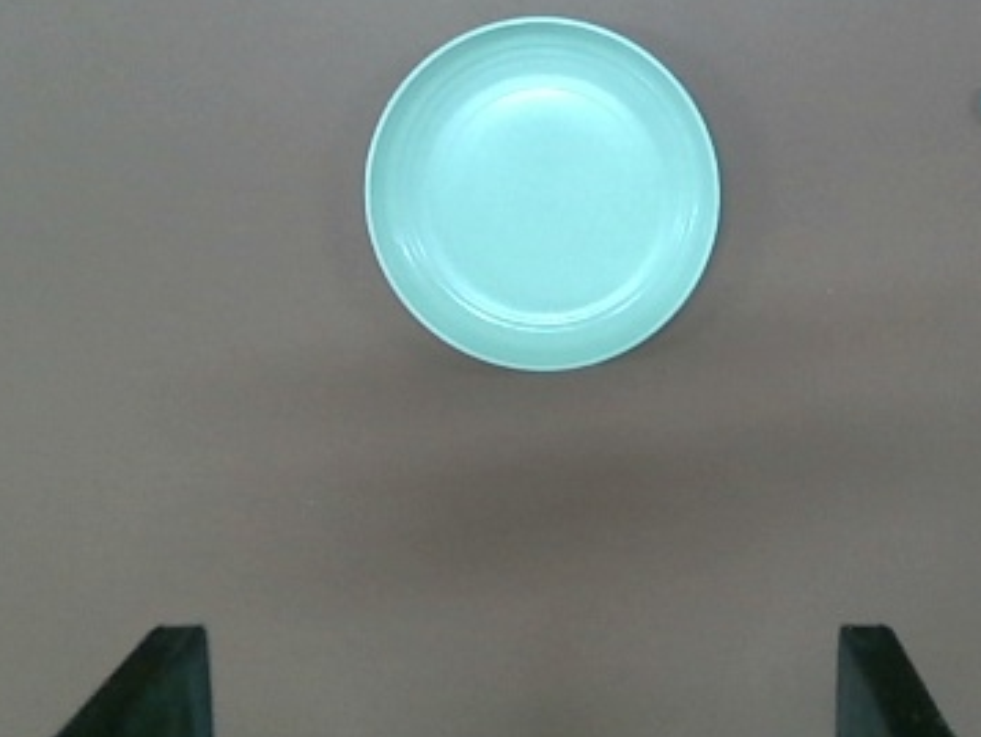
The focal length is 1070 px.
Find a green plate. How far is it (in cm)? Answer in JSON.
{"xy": [539, 166], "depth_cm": 60.6}
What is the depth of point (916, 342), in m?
0.631
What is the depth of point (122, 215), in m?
0.618
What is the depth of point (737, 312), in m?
0.628
